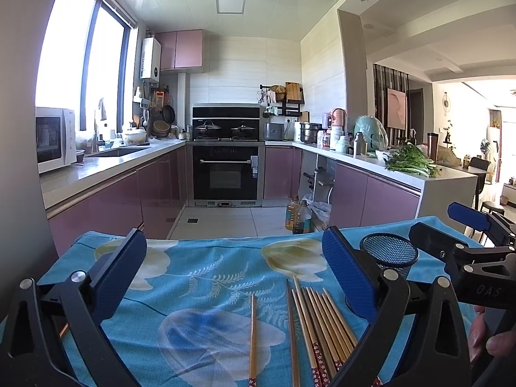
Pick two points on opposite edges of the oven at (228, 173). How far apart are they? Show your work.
True size ≈ 80.9 cm
Edges: (191, 173), (263, 174)
Apparent size = √((263 − 191)² + (174 − 173)²) = 72 px
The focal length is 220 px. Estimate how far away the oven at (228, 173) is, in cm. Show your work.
Depth = focal length × true size ÷ apparent size = 220 × 80.9 ÷ 72 = 247.2 cm
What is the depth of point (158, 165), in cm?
152.1
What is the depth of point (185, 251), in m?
0.368
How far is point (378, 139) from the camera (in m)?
1.518
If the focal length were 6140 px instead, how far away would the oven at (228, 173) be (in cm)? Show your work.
Depth = focal length × true size ÷ apparent size = 6140 × 80.9 ÷ 72 = 6899.0 cm
